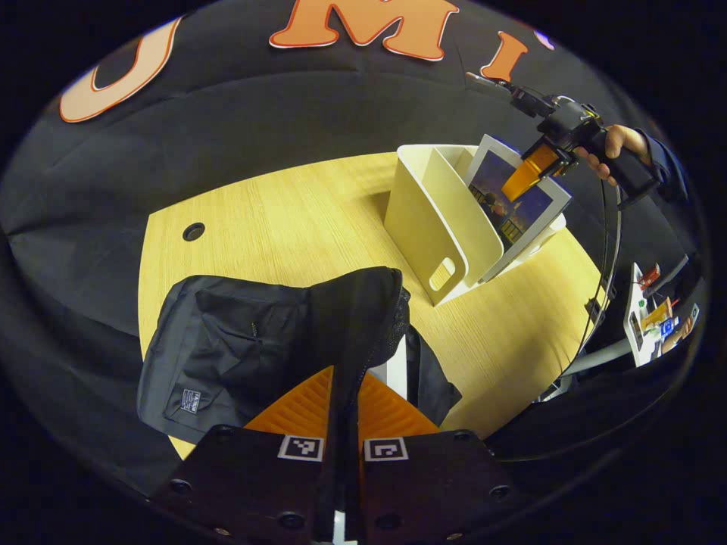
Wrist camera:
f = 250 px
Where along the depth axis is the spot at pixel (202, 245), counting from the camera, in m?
Its depth is about 0.425 m.
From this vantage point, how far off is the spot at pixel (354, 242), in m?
The spot at pixel (354, 242) sits about 0.472 m away.
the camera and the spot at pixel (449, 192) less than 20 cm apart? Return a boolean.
false
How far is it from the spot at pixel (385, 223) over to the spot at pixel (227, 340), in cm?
Straight line: 38.6 cm.
